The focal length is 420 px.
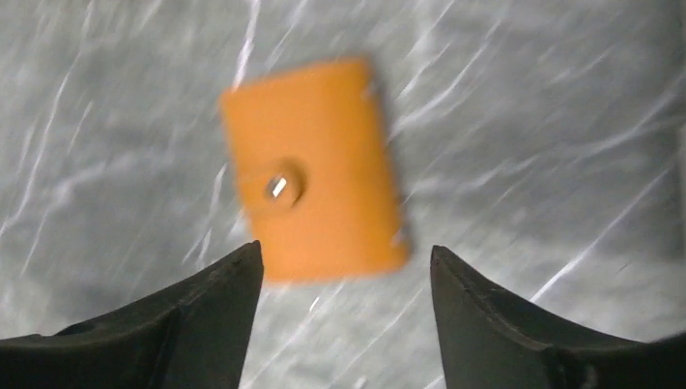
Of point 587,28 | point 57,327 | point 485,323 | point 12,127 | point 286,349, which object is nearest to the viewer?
point 485,323

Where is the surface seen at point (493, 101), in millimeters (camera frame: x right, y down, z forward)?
(71, -44, 194)

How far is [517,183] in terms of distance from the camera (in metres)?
0.20

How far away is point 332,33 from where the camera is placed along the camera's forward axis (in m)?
0.21

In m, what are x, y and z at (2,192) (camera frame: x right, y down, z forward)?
(-0.241, -0.002, 0.305)

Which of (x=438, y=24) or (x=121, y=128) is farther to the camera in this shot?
(x=121, y=128)

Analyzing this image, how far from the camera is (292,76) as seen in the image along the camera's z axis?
20.2 cm

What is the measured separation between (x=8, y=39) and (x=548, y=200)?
34.1 centimetres

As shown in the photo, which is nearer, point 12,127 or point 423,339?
point 423,339

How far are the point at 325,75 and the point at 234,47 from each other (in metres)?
0.07

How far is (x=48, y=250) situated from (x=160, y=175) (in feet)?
0.38

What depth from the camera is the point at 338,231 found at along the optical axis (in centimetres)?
20.7

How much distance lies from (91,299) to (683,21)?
37.0 cm

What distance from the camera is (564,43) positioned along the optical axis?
18.1 cm

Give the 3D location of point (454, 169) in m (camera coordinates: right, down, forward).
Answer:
(0.055, -0.012, 0.205)

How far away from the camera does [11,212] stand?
12.05 inches

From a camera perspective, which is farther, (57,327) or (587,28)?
(57,327)

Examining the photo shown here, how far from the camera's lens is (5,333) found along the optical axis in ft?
1.09

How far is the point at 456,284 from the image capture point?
104mm

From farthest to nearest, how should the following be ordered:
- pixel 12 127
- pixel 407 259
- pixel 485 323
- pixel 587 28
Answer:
pixel 12 127, pixel 407 259, pixel 587 28, pixel 485 323

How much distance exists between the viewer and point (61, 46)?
0.876 feet

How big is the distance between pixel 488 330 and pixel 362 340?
0.17 metres

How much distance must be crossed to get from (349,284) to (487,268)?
7.5 cm
